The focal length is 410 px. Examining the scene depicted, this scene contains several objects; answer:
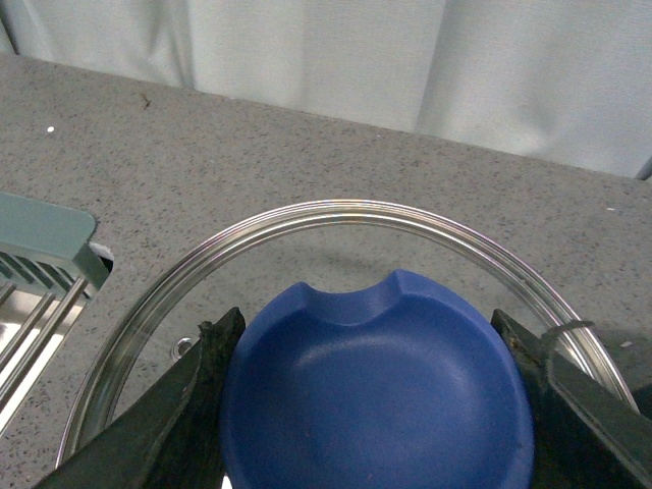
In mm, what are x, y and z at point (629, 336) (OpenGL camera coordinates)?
(185, -52, -245)

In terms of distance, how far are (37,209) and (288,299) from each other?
0.268 meters

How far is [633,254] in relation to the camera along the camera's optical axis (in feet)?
0.938

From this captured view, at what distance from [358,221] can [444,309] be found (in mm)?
77

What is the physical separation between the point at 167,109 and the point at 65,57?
122 millimetres

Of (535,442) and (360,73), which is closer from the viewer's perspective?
(535,442)

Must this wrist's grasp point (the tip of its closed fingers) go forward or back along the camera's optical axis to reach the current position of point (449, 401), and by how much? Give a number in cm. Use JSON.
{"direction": "back", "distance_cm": 1.8}

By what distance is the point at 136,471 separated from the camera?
0.057 metres

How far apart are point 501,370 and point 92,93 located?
40.6 cm

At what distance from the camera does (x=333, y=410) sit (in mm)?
85

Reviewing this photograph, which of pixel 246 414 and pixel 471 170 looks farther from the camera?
pixel 471 170

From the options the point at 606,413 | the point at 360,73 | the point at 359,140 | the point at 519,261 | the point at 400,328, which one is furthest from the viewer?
the point at 359,140

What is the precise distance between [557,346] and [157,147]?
0.306 meters

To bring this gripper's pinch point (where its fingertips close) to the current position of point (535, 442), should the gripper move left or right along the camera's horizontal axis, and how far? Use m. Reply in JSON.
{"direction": "right", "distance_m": 0.031}

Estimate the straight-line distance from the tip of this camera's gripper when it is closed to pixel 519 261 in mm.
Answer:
76

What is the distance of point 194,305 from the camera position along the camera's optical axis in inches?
9.60

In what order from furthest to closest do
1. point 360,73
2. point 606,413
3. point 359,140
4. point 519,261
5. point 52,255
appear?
point 359,140 → point 360,73 → point 52,255 → point 519,261 → point 606,413

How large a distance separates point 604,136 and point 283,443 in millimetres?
347

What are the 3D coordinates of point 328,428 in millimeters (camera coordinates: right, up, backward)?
(1, -37, -84)

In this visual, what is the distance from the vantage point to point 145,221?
10.98 inches

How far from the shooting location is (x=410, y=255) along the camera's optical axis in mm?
274

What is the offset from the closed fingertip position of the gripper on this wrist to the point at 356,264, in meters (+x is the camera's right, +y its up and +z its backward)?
(0.010, 0.010, -0.165)

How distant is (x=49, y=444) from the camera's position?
0.643 ft

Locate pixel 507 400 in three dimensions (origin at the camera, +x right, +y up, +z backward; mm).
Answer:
(35, -29, -78)

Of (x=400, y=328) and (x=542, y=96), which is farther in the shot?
(x=542, y=96)

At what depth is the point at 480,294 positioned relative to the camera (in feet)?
0.844

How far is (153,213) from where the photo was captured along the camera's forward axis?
0.284 m
